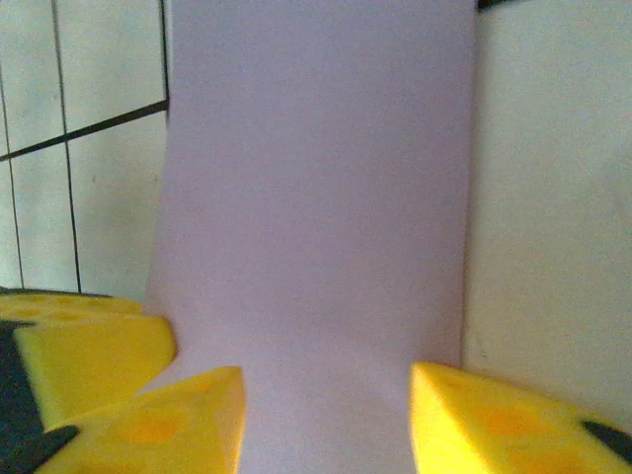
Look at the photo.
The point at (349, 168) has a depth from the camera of 103mm.
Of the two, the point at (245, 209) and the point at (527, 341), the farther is the point at (245, 209).
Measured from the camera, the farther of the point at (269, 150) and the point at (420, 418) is the point at (269, 150).
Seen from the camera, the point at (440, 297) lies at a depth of 91mm.
